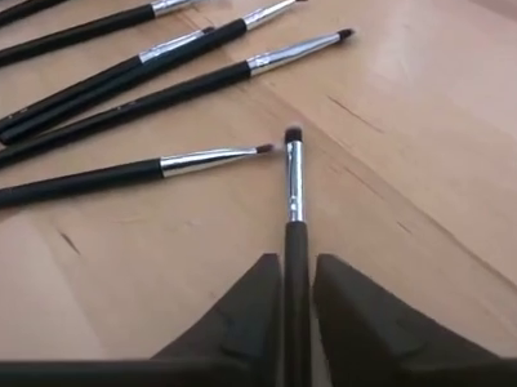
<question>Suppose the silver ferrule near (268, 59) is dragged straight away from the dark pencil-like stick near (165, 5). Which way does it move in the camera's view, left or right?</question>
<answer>Right</answer>
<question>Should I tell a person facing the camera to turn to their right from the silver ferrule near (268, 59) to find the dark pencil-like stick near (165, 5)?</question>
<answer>Yes</answer>
